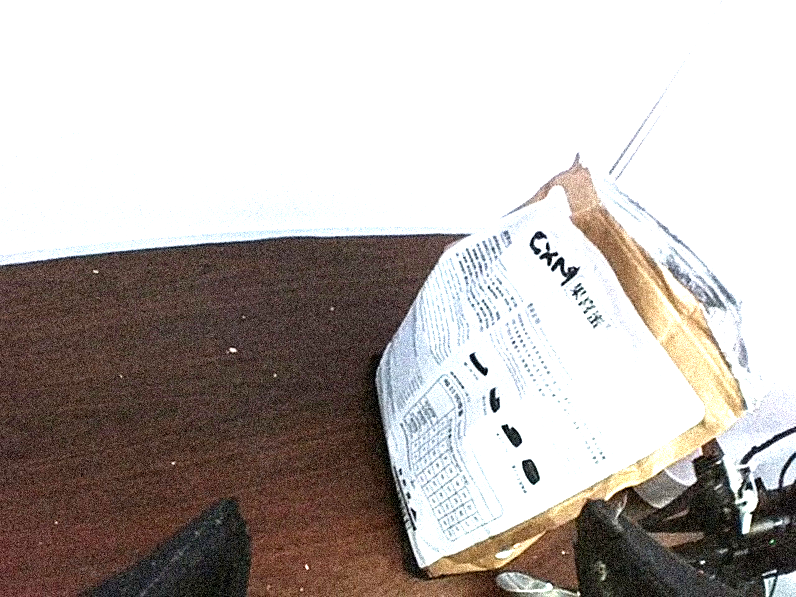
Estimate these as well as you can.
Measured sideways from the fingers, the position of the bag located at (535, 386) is 7.3 centimetres to the right.
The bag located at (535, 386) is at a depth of 24.0 centimetres.
